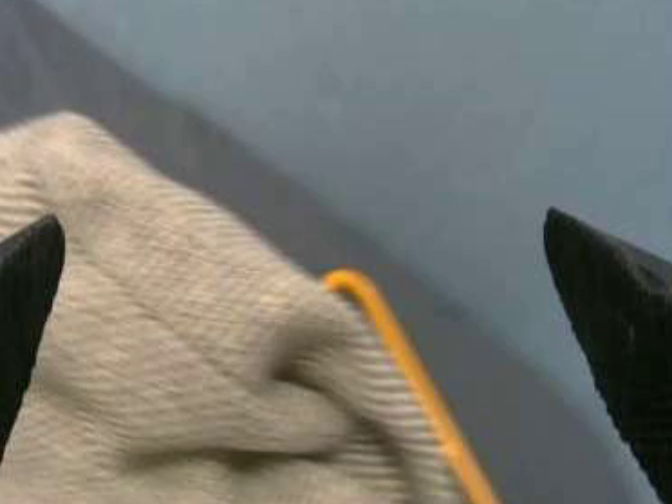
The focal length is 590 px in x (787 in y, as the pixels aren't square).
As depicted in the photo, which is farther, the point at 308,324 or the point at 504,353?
the point at 504,353

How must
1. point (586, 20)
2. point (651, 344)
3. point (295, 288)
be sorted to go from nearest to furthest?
1. point (651, 344)
2. point (295, 288)
3. point (586, 20)

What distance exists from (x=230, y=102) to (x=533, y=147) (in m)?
0.253

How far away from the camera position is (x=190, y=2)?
492 millimetres

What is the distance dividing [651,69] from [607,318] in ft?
1.137

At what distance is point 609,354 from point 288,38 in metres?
0.403

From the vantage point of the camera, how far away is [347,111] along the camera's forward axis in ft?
1.609

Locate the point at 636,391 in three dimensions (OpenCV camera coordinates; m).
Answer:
(0.049, 0.017, 0.105)

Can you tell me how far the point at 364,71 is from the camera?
470 millimetres

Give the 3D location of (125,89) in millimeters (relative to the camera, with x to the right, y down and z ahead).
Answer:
(-195, -113, 521)

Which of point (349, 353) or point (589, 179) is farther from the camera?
point (589, 179)

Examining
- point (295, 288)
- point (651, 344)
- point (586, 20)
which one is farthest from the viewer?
point (586, 20)

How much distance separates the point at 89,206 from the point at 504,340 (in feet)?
1.310

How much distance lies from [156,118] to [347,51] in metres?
0.177

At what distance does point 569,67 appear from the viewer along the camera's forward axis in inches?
16.57

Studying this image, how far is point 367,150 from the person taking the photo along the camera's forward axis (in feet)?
1.646

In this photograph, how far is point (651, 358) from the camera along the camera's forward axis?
3.98 inches

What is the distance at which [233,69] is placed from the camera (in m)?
0.507

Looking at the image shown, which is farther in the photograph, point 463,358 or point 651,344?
point 463,358

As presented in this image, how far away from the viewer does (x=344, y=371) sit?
0.874ft

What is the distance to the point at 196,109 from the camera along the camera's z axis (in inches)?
21.18

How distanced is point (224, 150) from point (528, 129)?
0.253 m

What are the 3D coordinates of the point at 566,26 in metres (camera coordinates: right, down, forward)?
(0.150, -0.113, 0.410)
